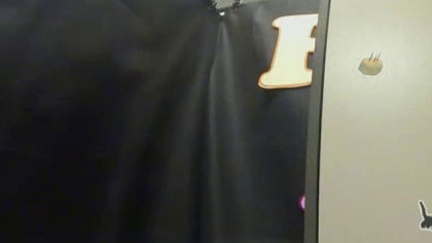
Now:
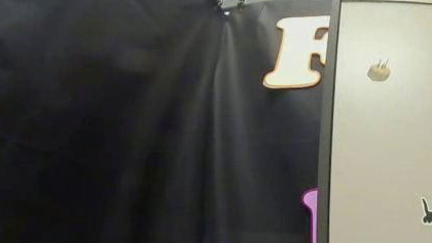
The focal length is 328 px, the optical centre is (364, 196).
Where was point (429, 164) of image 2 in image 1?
[427, 163]
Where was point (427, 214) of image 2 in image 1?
[425, 219]
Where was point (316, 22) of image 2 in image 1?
[312, 19]
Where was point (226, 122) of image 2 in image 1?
[222, 124]
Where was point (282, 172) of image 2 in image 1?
[279, 175]
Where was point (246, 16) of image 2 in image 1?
[242, 16]
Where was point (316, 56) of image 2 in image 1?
[311, 54]
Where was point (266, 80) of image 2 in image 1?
[262, 81]
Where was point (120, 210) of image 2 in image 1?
[111, 215]
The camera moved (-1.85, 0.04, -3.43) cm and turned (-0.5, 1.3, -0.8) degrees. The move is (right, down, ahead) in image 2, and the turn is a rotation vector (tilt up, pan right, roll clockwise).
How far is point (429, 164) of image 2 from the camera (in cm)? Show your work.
Match in image 1: (427, 163)
Lens distortion: too large to triangulate
Depth by eye ≈ 44.0 cm
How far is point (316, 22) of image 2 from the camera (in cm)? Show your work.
Match in image 1: (312, 19)
Lens distortion: too large to triangulate
Depth by eye ≈ 87.8 cm
